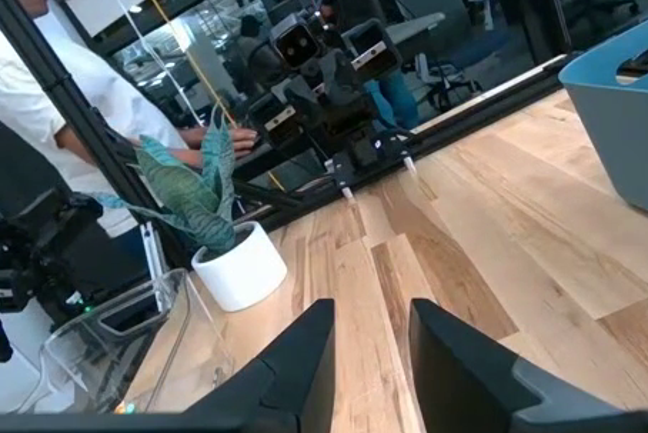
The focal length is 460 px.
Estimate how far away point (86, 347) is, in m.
0.507
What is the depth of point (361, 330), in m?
0.416
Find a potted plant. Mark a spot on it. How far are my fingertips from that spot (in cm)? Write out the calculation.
Where the fingertips would meet: at (378, 319), depth: about 10.9 cm
Potted plant: at (237, 263), depth: about 55.2 cm
Ahead = object depth - fingertip depth = 55.2 - 10.9 = 44.3 cm
Right of the fingertips: about -12.5 cm
Down from the fingertips: about 1.0 cm
Total distance = sqrt(ahead^2 + right^2 + down^2) = sqrt(44.3^2 + (-12.5)^2 + 1.0^2) = 46.0 cm
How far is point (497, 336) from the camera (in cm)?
33.3
